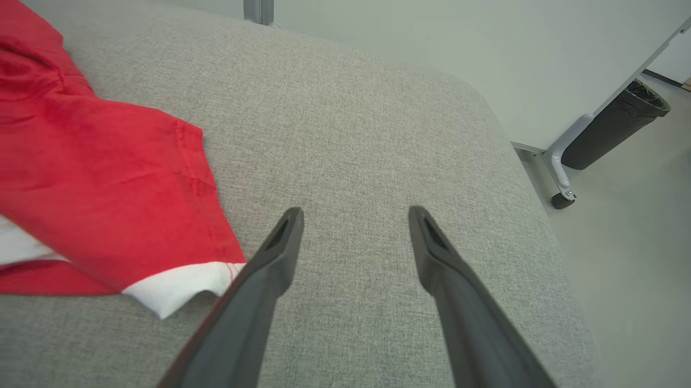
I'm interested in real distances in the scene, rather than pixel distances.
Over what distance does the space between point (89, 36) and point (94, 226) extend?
0.249 meters

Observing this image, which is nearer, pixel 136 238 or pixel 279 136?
pixel 136 238

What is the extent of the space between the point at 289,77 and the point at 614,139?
1327 millimetres

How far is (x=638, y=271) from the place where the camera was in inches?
37.00

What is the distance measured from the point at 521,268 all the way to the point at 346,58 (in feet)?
0.964

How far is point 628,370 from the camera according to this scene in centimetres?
69.7

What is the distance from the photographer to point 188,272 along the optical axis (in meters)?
0.119

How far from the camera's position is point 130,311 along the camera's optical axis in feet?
0.435

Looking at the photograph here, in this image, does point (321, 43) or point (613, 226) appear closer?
point (321, 43)

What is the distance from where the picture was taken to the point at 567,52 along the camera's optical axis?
0.614 meters

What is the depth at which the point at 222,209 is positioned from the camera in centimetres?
17.4

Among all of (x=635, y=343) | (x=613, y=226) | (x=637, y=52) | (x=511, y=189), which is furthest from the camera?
(x=613, y=226)

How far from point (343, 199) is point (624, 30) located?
0.819 m

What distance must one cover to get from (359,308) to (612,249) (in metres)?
1.308

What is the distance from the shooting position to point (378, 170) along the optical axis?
22.5cm

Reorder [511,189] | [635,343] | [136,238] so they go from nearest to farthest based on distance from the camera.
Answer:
[136,238] < [511,189] < [635,343]

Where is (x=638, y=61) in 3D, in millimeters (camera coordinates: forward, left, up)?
(606, -715, 318)

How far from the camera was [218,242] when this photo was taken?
0.139 meters

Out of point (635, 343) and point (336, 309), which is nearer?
point (336, 309)

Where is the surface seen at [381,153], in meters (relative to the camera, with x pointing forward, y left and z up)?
(0.239, -0.033, 0.035)

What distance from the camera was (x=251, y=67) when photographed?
273 mm

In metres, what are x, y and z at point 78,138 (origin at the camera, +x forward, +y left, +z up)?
(0.150, 0.157, 0.031)

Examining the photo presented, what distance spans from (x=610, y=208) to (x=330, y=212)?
58.69 inches
